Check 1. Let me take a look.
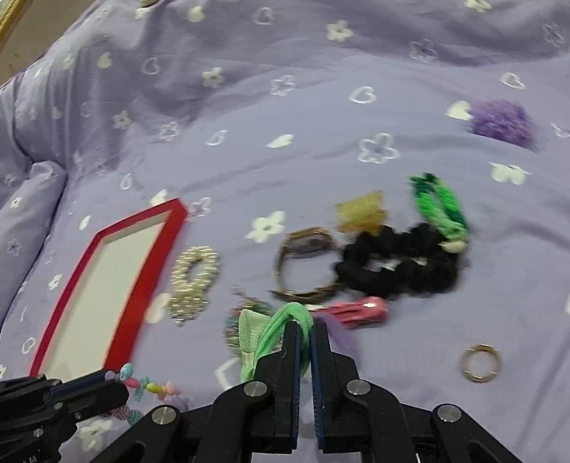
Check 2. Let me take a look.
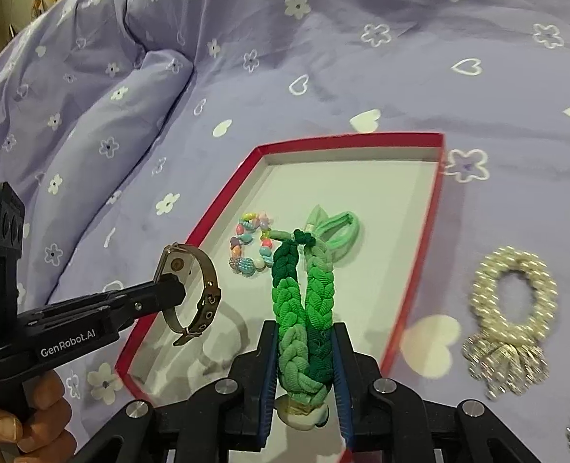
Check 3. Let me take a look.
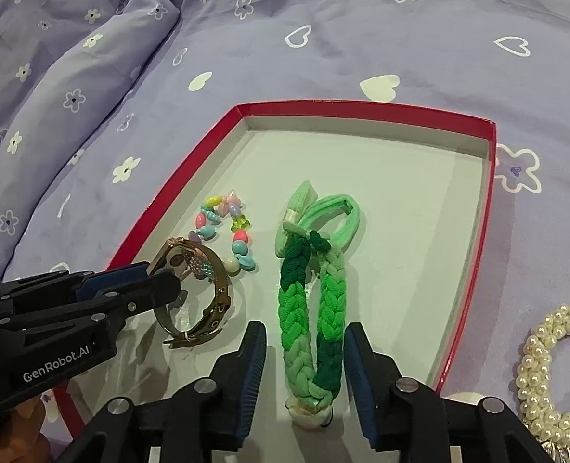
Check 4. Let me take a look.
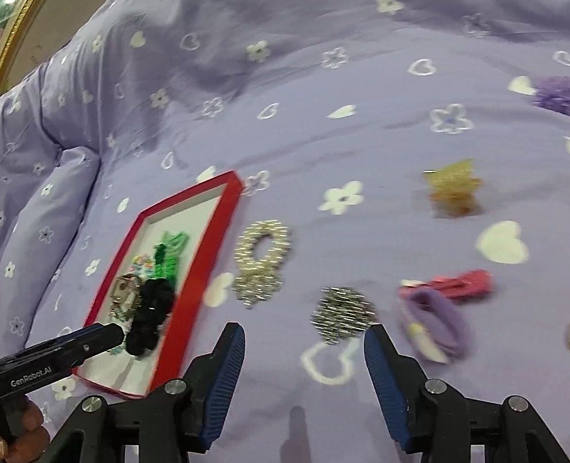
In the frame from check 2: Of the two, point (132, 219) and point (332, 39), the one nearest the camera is point (332, 39).
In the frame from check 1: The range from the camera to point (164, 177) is 0.504 metres.
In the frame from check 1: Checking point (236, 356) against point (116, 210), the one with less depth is point (236, 356).
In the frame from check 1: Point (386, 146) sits 0.300 metres from the camera.
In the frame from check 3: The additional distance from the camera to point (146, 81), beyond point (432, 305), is 0.331 metres.
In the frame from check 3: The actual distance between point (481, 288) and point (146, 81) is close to 0.571 metres.
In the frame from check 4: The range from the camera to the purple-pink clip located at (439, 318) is 0.143 metres.
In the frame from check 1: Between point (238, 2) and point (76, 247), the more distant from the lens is point (76, 247).
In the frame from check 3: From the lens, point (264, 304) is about 0.155 metres away.
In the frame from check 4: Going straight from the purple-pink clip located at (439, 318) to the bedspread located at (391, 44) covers 0.424 metres.
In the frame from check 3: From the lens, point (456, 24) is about 0.205 metres away.
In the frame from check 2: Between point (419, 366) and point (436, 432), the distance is 0.093 metres.
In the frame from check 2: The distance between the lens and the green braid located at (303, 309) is 0.124 metres.
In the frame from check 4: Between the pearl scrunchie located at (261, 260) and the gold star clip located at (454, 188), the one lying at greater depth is the pearl scrunchie.
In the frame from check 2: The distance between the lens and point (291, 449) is 0.138 metres.
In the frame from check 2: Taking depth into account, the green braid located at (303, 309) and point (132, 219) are 0.405 metres apart.
